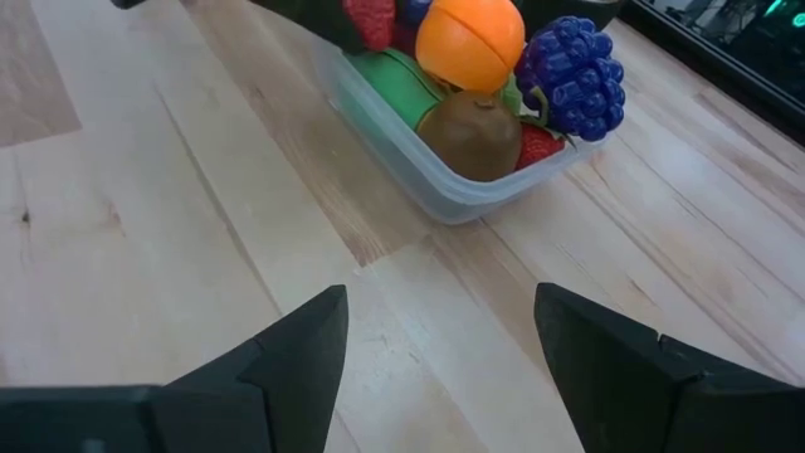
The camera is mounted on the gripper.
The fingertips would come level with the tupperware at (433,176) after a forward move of 86 millimetres.
